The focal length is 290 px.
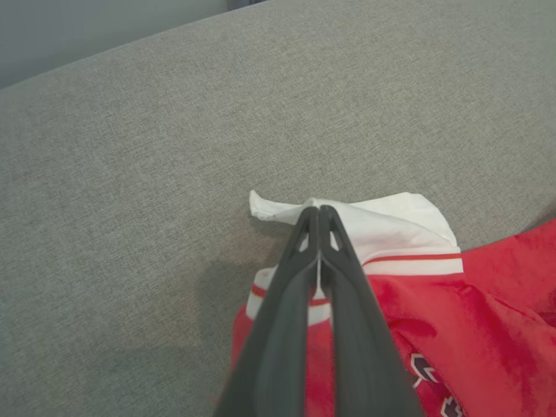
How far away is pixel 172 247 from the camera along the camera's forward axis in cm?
18.3

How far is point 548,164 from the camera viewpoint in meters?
0.23

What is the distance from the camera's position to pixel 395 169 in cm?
21.0

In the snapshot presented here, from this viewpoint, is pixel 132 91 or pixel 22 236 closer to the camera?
pixel 22 236

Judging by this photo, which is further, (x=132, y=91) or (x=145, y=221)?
(x=132, y=91)

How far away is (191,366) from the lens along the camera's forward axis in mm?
170

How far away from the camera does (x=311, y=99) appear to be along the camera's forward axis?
0.22 m

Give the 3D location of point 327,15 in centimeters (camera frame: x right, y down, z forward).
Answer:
(4.6, -18.0, 25.0)

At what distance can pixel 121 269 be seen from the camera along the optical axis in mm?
178

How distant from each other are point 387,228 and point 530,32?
325mm

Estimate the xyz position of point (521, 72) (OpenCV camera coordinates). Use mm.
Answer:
(247, -139, 253)

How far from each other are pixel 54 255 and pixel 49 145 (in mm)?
74

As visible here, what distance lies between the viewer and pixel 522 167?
226 mm

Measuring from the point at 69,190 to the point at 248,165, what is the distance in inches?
4.42

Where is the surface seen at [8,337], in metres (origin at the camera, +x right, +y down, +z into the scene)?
(-0.149, 0.072, 0.165)

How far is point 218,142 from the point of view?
203 millimetres

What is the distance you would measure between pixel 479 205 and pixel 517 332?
9.7cm

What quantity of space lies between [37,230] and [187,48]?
0.17 meters

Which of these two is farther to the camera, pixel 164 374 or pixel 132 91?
pixel 132 91

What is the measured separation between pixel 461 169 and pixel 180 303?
0.754 feet

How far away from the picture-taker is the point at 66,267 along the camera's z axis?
176mm
